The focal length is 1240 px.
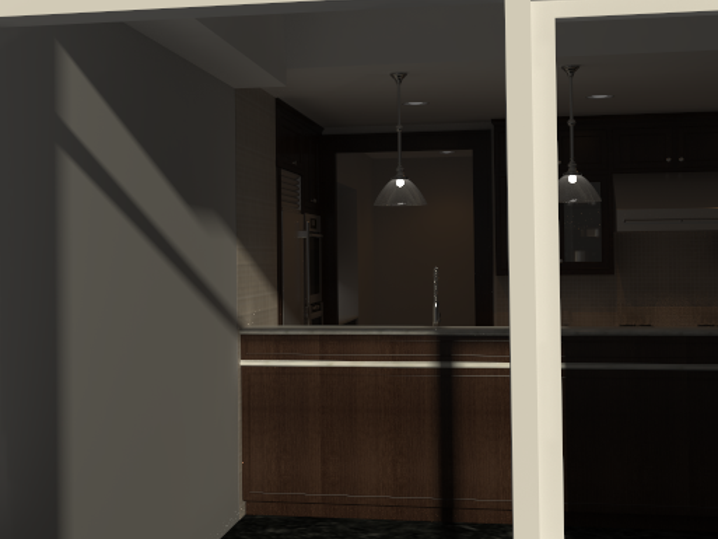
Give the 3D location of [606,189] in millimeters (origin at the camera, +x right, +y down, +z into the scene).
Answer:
(1925, -630, 9904)

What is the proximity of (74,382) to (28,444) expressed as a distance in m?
0.47

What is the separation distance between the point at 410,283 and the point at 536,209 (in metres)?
10.7

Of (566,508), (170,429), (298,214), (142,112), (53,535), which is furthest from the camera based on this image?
(298,214)

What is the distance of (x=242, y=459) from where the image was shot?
7208mm

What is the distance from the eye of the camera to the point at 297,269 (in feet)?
30.0

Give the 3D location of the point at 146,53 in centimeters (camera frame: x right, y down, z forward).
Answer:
(-93, -95, 533)

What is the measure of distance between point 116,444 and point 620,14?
271 centimetres

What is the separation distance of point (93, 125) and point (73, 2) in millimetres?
1369

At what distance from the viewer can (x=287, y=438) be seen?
7.18 m

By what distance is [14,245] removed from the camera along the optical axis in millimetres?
3866

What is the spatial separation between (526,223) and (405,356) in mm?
3953

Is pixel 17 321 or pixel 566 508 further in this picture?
pixel 566 508

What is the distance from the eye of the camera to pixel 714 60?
23.6 ft

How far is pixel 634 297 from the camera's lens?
10.2 m

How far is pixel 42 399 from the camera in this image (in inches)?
162

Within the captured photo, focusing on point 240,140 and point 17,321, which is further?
point 240,140

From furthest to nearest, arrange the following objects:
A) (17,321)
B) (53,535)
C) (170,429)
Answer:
(170,429) > (53,535) > (17,321)

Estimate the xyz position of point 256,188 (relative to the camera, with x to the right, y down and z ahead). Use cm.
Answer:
(-64, -51, 770)

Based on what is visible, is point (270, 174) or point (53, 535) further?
point (270, 174)

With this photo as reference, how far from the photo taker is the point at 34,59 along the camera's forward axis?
4036 millimetres

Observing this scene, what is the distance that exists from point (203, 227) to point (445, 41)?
178 cm

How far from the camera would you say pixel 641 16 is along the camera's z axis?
3244 mm
